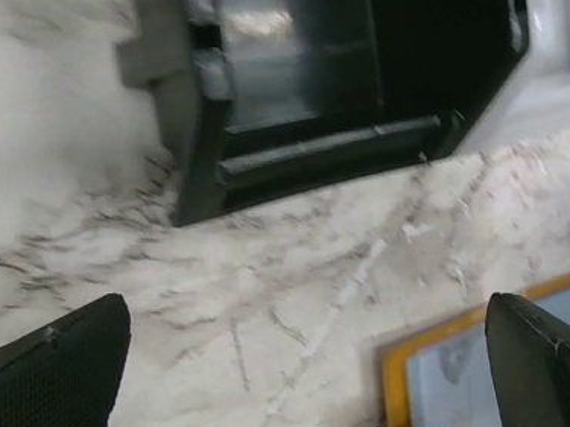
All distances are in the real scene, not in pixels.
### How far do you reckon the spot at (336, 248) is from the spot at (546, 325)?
Roughly 0.173 metres.

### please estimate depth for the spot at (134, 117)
The camera is 0.242 metres from the spot at (134, 117).

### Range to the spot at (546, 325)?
The spot at (546, 325) sits about 0.115 metres away.

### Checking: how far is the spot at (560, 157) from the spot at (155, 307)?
Estimated: 0.227 metres.

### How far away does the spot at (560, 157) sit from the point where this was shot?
Approximately 0.345 metres.

